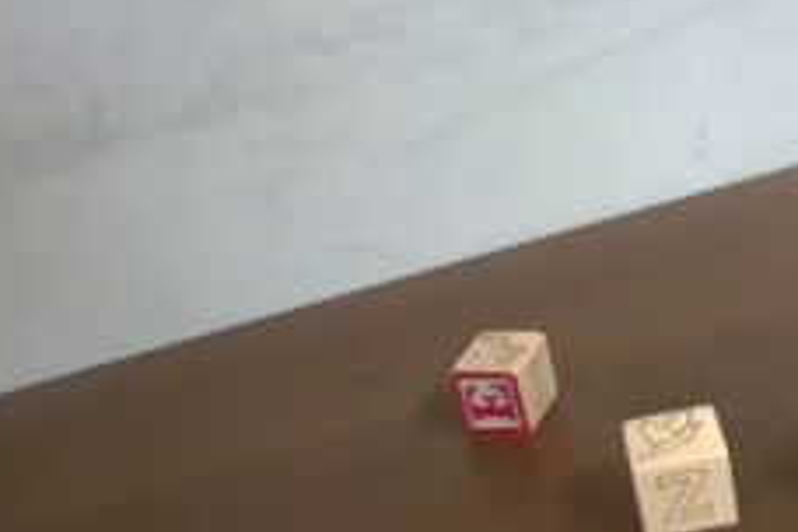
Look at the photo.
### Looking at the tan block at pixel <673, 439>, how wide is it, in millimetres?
29

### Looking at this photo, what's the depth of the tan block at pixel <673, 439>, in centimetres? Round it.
37

